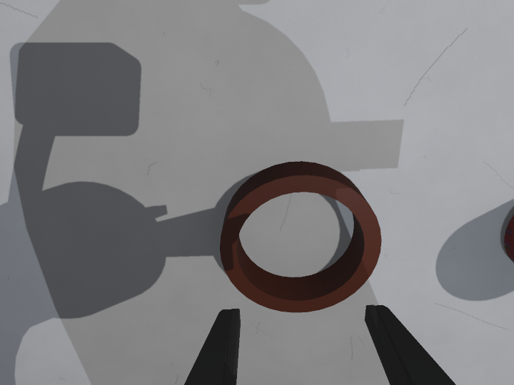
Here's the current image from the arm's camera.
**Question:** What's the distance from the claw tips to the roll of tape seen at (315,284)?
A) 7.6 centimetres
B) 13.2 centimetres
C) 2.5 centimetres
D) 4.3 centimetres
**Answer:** B

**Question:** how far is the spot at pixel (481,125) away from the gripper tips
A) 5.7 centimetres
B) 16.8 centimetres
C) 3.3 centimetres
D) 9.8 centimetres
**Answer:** B

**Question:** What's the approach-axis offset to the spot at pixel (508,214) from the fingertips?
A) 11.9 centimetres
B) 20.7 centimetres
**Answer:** A

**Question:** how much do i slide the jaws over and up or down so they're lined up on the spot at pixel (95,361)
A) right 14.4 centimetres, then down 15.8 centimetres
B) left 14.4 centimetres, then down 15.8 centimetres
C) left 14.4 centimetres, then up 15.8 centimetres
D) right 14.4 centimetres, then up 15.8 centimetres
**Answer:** B

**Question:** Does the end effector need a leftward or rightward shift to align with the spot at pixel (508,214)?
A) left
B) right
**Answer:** B

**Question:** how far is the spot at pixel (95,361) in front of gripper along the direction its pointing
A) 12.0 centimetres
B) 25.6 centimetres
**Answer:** A

